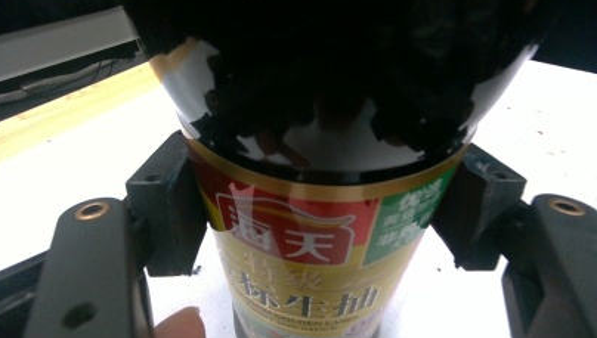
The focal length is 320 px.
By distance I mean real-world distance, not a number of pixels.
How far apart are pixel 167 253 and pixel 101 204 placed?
18 millimetres

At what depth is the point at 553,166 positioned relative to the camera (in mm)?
239

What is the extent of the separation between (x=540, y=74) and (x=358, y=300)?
393mm

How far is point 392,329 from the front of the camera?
0.154 m

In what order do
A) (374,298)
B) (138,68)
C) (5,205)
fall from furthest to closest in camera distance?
(138,68), (5,205), (374,298)

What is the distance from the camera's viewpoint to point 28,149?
25.0 cm

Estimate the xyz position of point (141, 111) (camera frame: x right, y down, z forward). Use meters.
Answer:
(-0.144, -0.053, 0.291)

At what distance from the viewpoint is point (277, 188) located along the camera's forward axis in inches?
1.95

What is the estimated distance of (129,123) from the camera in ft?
0.907

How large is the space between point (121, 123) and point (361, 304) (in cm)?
27.4

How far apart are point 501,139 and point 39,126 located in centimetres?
39.5

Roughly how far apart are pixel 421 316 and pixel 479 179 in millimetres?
113

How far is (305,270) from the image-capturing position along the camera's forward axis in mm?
60

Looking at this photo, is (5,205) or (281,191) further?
(5,205)

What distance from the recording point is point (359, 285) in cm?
6.5

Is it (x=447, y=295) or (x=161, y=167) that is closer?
(x=161, y=167)

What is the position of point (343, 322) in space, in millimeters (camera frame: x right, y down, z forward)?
(11, 36, 75)

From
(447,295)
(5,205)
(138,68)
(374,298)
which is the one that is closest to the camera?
(374,298)

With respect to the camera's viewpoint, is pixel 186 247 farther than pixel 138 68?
No

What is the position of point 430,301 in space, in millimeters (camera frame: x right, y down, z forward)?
(69, 69, 165)

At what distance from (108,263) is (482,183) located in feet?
0.258

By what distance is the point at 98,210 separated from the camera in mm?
69

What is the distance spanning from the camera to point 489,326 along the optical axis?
0.156m
